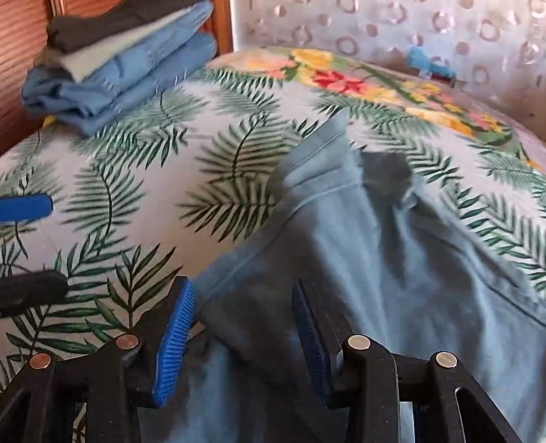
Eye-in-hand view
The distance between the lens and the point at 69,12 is 540mm.
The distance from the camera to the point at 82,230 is 182mm.
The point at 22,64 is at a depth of 495mm.
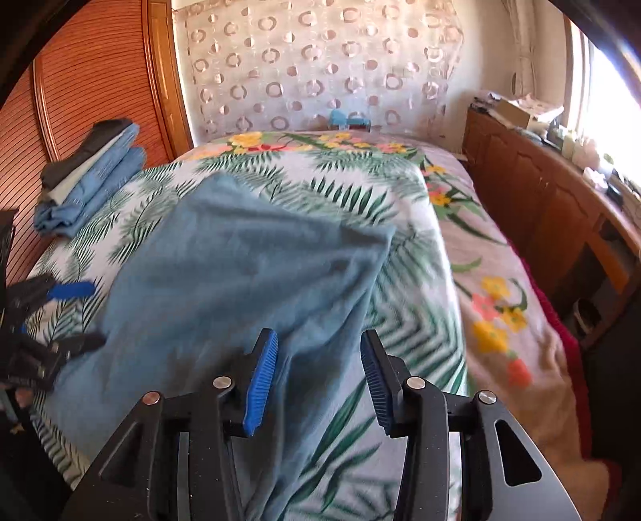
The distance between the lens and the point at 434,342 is 138mm.
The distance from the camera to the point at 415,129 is 1570mm.
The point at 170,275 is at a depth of 172mm.
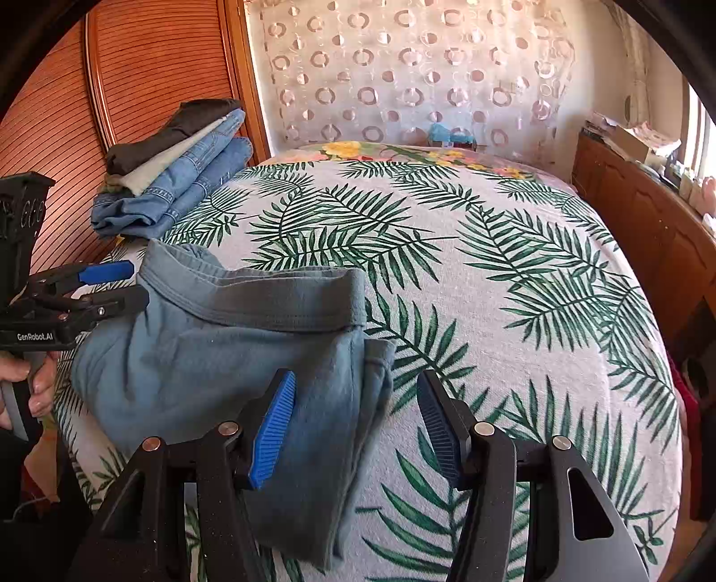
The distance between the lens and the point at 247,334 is 164mm.
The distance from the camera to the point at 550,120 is 1211mm.
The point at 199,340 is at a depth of 165mm.
